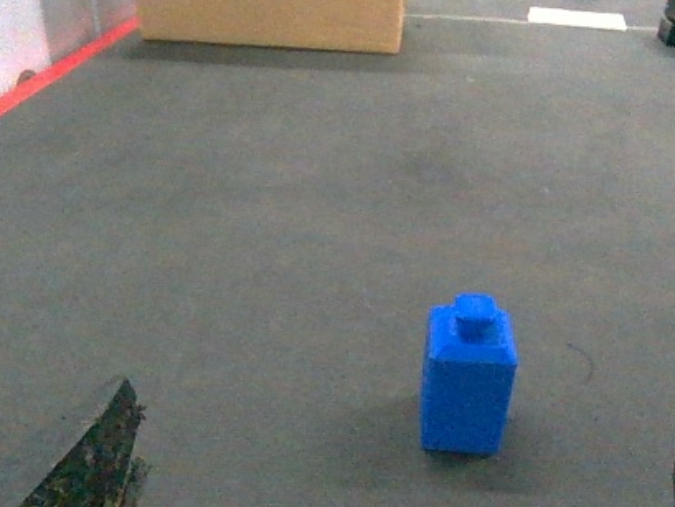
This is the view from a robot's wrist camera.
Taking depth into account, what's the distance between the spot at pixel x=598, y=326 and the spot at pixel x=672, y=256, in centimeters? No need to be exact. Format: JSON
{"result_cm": 15}

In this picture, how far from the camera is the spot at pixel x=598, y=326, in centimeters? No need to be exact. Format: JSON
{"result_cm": 48}

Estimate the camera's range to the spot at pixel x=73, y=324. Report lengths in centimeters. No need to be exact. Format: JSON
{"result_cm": 48}

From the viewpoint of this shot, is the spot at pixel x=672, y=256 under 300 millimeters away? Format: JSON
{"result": false}

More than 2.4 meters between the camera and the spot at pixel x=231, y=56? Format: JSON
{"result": false}

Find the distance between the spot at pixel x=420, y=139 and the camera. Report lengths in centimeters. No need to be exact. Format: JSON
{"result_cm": 81}

